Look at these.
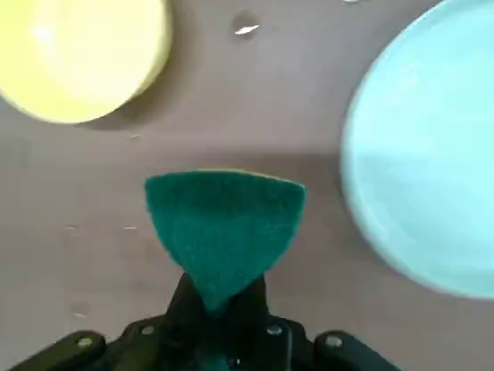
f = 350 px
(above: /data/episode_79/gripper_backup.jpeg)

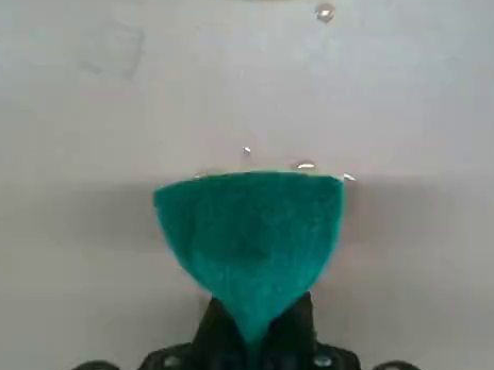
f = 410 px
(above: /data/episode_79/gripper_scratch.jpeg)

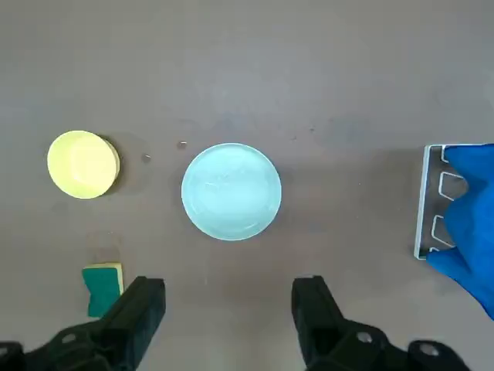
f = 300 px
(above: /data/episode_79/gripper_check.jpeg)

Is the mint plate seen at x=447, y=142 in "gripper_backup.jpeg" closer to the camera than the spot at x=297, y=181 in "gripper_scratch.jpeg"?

No.

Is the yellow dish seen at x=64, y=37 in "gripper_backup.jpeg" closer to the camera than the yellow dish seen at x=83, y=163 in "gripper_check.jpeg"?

Yes.

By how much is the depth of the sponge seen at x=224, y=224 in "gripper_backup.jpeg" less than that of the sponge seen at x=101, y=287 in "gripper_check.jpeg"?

44.5 centimeters.

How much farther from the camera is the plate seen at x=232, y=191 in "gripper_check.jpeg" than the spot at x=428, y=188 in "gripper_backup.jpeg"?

34.6 centimeters.

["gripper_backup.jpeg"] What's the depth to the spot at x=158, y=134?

24.3 centimeters.

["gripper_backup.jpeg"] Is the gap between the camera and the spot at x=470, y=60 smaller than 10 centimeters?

No.

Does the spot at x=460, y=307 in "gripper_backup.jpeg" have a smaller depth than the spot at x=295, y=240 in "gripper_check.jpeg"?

Yes.

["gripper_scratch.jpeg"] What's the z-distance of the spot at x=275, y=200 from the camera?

13.7 centimeters.

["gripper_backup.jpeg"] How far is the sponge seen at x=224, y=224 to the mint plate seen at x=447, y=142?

16.4 centimeters.

